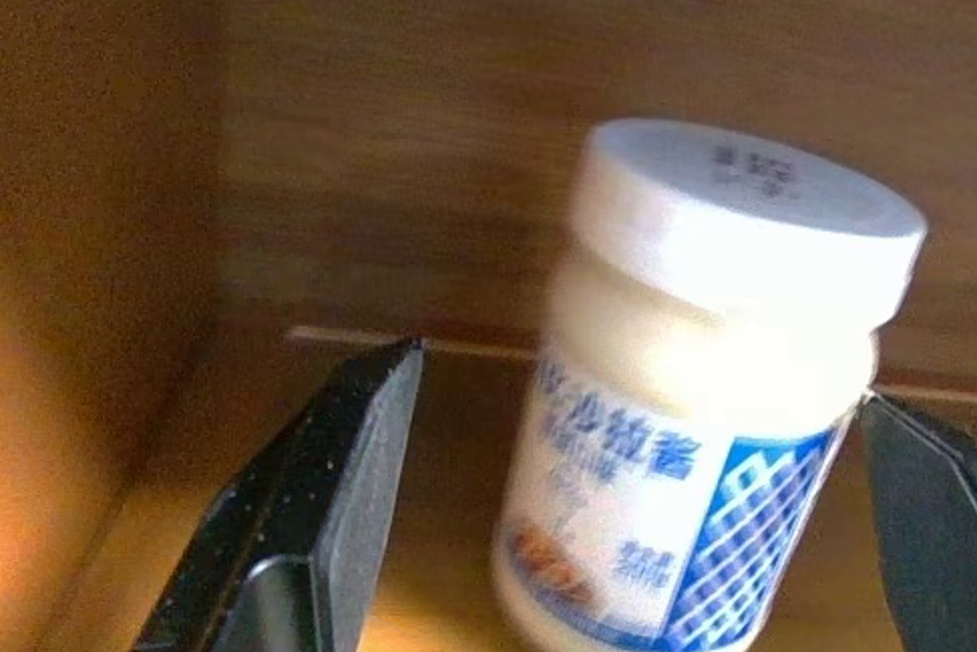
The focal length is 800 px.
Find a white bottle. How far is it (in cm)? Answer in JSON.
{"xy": [728, 278], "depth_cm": 11.3}
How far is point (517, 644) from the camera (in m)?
0.15
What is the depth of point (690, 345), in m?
0.12
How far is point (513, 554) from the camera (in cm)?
15.0
